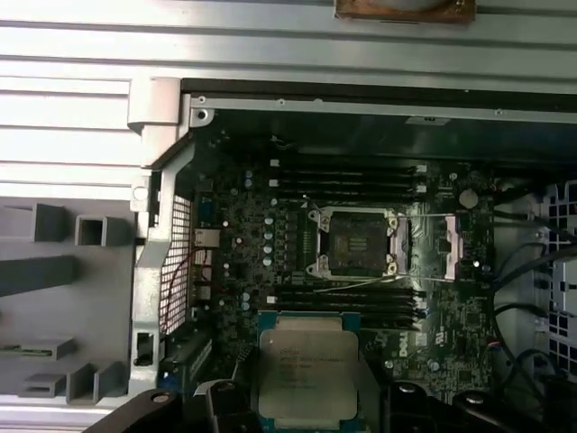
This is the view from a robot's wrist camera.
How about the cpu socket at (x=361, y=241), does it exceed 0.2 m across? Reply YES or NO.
NO
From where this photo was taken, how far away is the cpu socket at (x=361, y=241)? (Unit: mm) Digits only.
367
